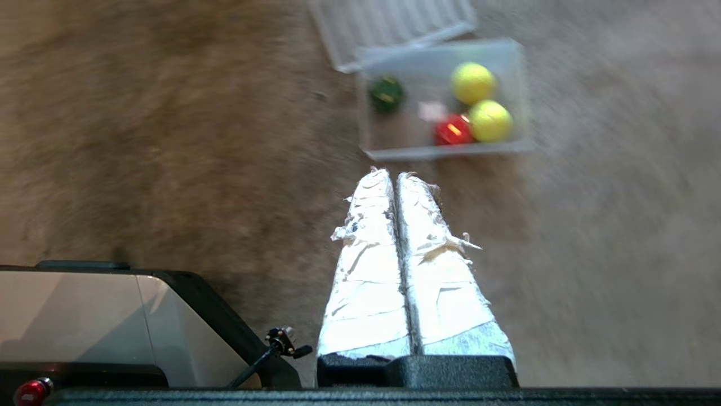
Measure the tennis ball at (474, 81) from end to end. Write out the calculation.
True size ≈ 6.7 cm
Edges: (453, 89), (493, 75)
Size in the image = √((493 - 453)² + (89 - 75)²) = 42 px
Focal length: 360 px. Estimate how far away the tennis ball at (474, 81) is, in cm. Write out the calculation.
Distance = focal length × true size / size in the image = 360 × 6.7 / 42 = 57.4 cm
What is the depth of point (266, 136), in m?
0.644
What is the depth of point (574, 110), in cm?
65.0
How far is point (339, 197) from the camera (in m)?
0.630
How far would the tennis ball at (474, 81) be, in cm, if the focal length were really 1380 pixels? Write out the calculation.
Distance = focal length × true size / size in the image = 1380 × 6.7 / 42 = 220.1 cm
